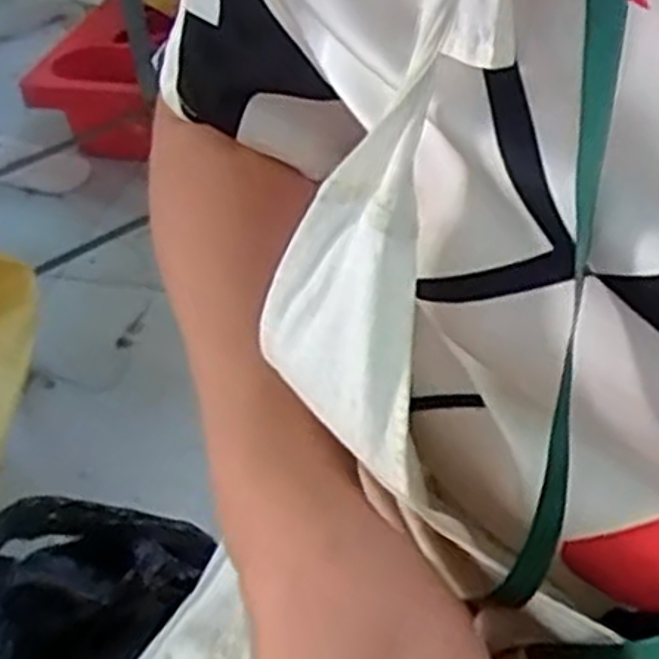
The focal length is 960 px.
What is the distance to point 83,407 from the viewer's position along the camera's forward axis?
1.070 metres

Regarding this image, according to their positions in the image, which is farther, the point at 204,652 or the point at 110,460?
the point at 110,460

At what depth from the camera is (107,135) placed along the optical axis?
1305 mm

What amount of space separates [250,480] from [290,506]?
0.056ft

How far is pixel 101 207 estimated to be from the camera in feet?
4.338

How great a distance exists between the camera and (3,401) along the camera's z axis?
0.810 meters

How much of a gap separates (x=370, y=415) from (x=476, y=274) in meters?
0.044

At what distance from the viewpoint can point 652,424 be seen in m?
0.232

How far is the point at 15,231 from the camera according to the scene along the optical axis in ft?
4.031

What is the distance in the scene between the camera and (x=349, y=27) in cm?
23.5

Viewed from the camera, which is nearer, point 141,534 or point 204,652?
point 204,652

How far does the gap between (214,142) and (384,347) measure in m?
0.165

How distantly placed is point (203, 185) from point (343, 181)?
0.148 m

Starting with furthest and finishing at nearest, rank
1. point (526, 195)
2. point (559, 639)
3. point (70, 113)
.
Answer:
point (70, 113) → point (559, 639) → point (526, 195)

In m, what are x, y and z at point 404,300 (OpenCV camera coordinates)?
(0.018, -0.007, 0.231)

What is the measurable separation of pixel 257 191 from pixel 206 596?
0.167 m

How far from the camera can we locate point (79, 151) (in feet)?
4.291

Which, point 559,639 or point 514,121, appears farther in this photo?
point 559,639

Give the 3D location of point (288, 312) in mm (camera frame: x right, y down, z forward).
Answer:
(-11, -5, 255)

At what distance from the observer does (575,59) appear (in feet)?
0.698

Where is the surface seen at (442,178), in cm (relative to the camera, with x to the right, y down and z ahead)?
(2.8, -3.8, 23.7)

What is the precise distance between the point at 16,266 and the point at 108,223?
326mm

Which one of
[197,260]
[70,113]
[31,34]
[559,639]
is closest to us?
[559,639]
